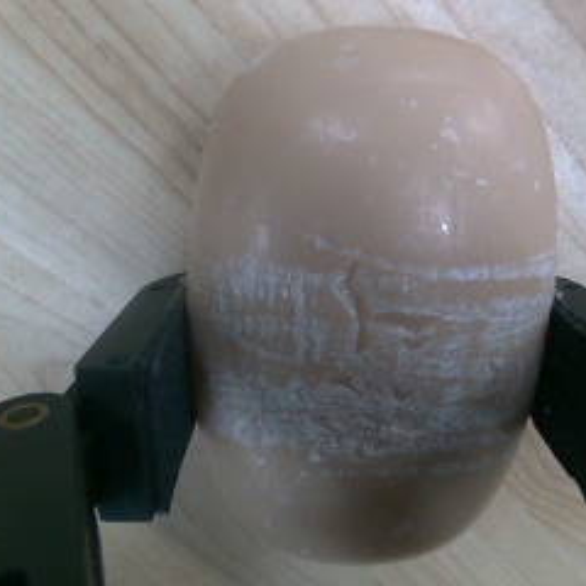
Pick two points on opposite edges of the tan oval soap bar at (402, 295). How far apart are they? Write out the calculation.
Real size: about 5.2 cm
Opposite edges: (189, 295), (550, 295)
Size in pixels = 550 - 189 = 361 px
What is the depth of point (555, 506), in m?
0.122
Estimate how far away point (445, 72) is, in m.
0.066
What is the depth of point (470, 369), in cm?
7.2
